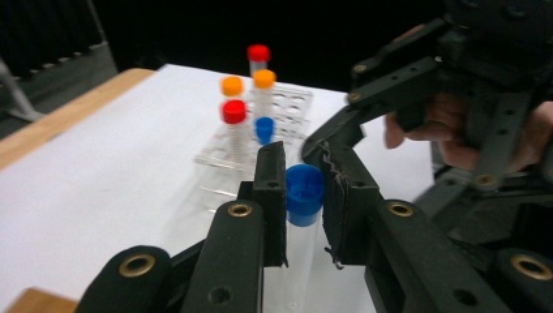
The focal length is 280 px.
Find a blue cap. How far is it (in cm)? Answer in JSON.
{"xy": [304, 175], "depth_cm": 8.8}
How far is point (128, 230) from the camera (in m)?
0.282
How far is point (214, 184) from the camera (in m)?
0.332
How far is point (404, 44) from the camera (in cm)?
16.3
